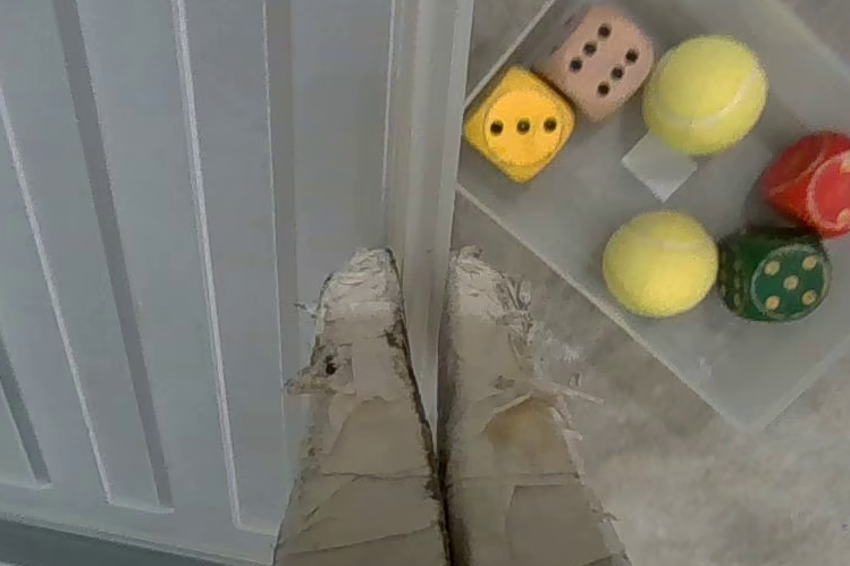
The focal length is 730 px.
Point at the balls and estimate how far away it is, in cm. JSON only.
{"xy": [704, 94], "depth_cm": 38.8}
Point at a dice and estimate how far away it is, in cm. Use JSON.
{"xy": [521, 124], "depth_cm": 40.9}
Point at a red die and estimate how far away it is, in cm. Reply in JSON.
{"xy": [824, 182], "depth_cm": 40.7}
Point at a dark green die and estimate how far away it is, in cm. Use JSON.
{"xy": [773, 273], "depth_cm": 42.2}
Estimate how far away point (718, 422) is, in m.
0.504
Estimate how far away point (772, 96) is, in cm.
42.1
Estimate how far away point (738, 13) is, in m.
0.377
